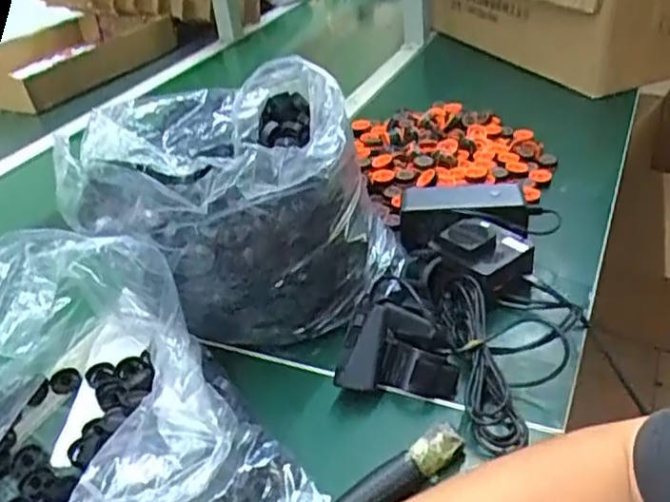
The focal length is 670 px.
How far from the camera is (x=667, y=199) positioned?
1212 mm

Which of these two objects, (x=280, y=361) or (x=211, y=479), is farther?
(x=280, y=361)

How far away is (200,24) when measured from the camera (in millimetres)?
1467

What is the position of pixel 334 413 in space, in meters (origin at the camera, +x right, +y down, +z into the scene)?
(0.000, 0.134, 0.552)

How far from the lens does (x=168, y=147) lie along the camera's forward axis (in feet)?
2.023

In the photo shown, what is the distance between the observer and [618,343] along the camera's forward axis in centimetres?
150.4

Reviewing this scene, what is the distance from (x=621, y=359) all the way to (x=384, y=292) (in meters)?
1.097

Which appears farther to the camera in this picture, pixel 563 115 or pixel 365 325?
pixel 563 115

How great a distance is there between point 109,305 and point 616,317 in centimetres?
124.9

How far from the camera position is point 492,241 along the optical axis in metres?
0.619

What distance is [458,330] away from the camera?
57.2 cm

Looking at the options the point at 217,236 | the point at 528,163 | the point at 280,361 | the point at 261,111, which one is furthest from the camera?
the point at 528,163

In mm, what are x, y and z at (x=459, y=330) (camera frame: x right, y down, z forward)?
(106, 68, 570)

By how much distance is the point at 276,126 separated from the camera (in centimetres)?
65.5

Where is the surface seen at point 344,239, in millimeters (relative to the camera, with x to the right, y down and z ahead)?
(8, -10, 569)

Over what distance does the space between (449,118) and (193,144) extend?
40.3 centimetres

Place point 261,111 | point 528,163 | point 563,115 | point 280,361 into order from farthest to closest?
1. point 563,115
2. point 528,163
3. point 261,111
4. point 280,361

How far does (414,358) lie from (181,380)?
18.1 cm

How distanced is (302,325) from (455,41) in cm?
84.0

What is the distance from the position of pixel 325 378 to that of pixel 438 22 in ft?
3.093

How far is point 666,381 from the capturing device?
150.9cm

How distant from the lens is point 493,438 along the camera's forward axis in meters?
0.498

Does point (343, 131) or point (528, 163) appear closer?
point (343, 131)
